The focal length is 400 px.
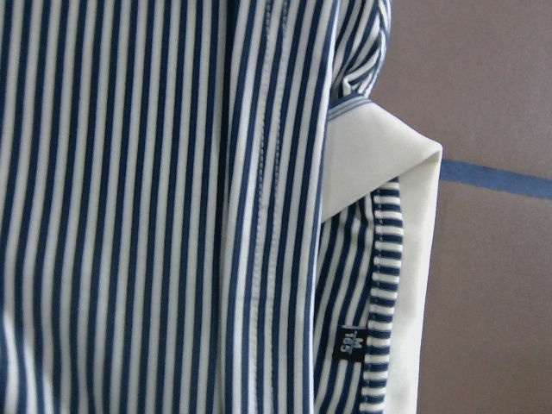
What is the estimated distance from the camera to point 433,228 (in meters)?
0.173

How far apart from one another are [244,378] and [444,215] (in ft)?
0.379

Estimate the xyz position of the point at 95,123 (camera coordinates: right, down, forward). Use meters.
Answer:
(-0.068, -0.031, 0.149)

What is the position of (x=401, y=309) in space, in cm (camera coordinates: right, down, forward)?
(5.2, 4.4, 16.8)

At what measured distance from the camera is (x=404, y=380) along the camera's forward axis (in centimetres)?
16.9

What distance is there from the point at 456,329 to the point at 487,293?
0.024 m

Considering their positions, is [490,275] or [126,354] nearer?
[126,354]

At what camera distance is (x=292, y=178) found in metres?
0.157

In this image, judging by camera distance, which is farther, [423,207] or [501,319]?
[501,319]

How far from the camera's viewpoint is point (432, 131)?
7.35 inches

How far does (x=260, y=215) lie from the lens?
0.155 meters

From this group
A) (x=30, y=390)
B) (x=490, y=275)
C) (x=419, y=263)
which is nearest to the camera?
(x=30, y=390)

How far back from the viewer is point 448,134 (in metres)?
0.188

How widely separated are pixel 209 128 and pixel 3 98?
7.3 centimetres

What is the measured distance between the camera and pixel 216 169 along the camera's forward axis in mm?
156

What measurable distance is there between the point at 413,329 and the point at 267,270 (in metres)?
0.069

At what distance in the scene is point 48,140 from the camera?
14.5 centimetres

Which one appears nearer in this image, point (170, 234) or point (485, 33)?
point (170, 234)

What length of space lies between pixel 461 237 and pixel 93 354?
166 millimetres

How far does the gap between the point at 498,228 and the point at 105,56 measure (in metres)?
0.190

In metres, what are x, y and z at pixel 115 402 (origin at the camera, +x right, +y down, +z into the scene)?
(-0.061, 0.074, 0.150)

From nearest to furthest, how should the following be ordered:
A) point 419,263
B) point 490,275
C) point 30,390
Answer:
point 30,390 → point 419,263 → point 490,275

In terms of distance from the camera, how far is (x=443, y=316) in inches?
7.36
